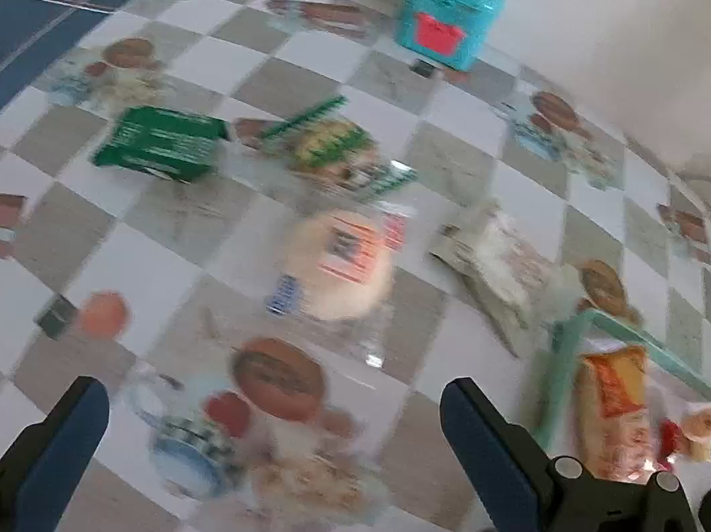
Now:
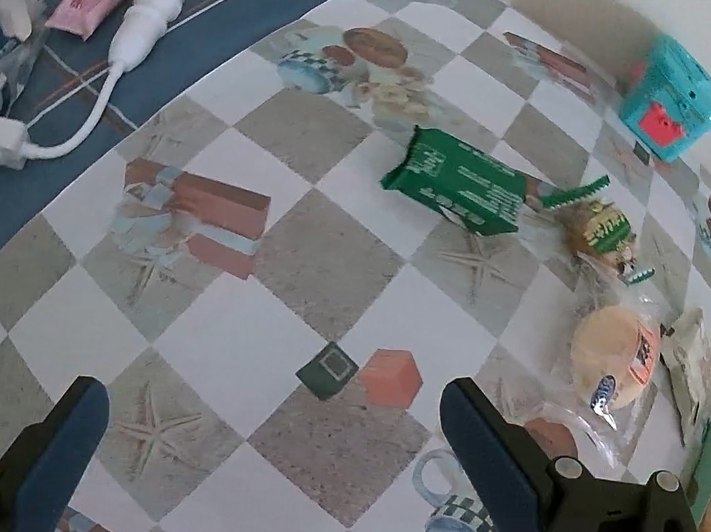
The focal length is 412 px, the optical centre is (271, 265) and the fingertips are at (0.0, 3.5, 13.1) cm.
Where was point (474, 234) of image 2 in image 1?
[181, 183]
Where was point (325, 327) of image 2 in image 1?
[55, 283]
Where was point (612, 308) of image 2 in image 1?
[320, 214]
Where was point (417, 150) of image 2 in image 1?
[118, 128]
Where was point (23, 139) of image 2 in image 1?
out of view
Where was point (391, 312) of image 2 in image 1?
[104, 262]
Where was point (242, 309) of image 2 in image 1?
[4, 281]
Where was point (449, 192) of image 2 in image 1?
[142, 153]
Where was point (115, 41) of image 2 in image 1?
out of view
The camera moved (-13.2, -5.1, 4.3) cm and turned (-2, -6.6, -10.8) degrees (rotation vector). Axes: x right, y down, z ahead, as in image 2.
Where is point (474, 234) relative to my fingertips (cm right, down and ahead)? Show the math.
Same point in image 1: (181, 183)
Lens distortion: too large to triangulate
Depth ≈ 21.8 cm
Right of the camera ≈ 11.8 cm
Down from the camera ≈ -1.8 cm
From the fingertips = (right, down, depth) - fingertips = (11.8, -1.8, 21.8) - (0.0, 3.5, 13.1) = (11.8, -5.3, 8.7) cm
Is that point where the fingertips would close? no
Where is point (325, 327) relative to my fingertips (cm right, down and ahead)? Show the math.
Same point in image 1: (55, 283)
Lens distortion: too large to triangulate
Depth ≈ 20.1 cm
Right of the camera = (x - centre x) × depth / focal length = (325 - 271) × 20.1 / 412 = 2.6 cm
Down from the camera = (y - centre y) × depth / focal length = (327 - 265) × 20.1 / 412 = 3.0 cm
From the fingertips = (right, down, depth) - fingertips = (2.6, 3.0, 20.1) - (0.0, 3.5, 13.1) = (2.6, -0.5, 7.0) cm
Is that point where the fingertips would close? no
